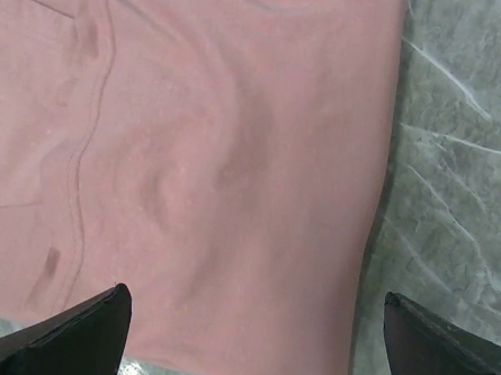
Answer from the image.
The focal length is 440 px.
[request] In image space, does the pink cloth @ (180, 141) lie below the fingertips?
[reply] Nope.
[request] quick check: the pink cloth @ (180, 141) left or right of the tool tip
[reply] For the pink cloth @ (180, 141), it's left.
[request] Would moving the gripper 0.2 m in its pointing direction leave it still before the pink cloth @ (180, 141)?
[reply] Nope.
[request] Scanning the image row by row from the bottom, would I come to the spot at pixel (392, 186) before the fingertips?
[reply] Nope.
